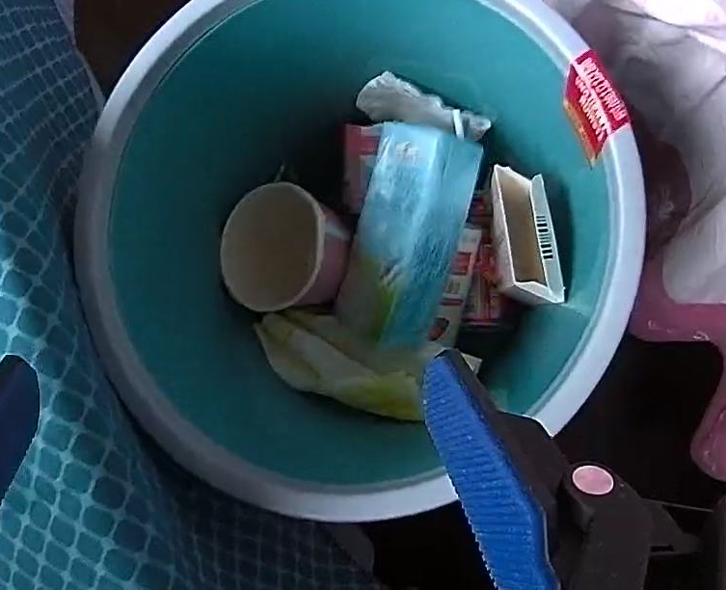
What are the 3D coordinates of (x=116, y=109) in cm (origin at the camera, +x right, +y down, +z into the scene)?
(-10.9, -8.3, 23.9)

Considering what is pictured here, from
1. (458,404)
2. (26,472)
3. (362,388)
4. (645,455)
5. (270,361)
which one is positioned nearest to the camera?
(458,404)

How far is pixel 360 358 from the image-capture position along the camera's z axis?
1.097 ft

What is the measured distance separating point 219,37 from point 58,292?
0.457 ft

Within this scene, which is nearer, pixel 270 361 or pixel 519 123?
pixel 519 123

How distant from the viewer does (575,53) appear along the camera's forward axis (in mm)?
201

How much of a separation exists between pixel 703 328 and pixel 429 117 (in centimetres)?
24.6

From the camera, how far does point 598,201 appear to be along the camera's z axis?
0.23 metres

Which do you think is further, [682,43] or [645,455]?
[645,455]

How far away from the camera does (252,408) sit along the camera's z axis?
285 millimetres

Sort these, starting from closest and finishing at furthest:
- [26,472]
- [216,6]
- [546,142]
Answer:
[26,472], [216,6], [546,142]

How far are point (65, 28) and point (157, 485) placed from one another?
29.6cm

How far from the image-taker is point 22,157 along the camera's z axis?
0.696ft

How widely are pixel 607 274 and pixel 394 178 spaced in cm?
15.2

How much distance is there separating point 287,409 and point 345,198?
5.32 inches

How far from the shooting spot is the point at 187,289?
1.011ft

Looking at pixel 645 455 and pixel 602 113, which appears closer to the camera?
pixel 602 113

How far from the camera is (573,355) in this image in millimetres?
205

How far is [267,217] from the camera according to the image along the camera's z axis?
33.9 cm

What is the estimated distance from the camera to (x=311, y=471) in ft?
0.77

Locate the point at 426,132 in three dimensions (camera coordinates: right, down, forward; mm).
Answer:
(36, -86, 313)

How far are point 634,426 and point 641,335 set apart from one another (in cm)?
15.0

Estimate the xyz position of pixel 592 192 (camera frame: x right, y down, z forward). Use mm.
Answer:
(96, -39, 230)
